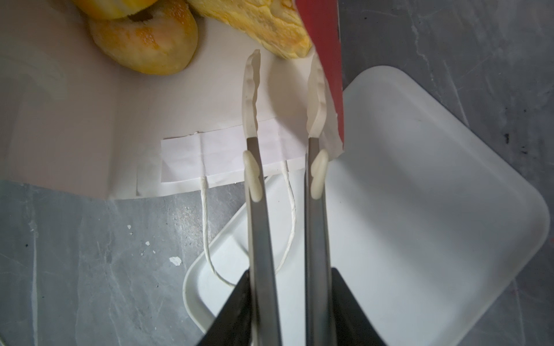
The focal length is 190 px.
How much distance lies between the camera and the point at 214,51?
0.652 feet

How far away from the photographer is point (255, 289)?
0.074m

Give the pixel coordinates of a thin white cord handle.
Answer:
(205, 215)

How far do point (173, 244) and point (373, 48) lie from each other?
0.293 metres

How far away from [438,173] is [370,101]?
0.095 meters

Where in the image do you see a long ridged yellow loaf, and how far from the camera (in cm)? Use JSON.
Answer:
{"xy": [254, 21], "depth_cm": 16.2}

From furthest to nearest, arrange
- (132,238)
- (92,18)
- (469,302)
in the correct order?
1. (132,238)
2. (469,302)
3. (92,18)

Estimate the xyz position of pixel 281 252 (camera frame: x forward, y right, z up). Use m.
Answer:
(0.199, -0.009, -0.082)

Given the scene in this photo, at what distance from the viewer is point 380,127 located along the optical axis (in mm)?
201

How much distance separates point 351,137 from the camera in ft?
0.661

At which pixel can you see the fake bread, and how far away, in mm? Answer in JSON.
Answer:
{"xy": [143, 42], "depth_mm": 164}

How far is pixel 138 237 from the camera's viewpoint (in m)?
0.213

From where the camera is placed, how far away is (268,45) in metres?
0.183

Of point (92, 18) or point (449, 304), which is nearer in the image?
point (92, 18)

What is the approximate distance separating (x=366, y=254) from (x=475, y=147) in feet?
0.475

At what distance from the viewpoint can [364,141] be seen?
0.201m

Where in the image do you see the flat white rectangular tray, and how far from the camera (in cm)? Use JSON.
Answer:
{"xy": [420, 195], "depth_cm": 19.5}

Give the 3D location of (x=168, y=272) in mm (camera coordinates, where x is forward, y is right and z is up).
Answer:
(208, -130, -106)

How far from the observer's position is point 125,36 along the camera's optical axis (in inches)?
6.30

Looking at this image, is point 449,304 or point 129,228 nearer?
point 449,304

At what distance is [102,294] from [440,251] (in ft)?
1.163
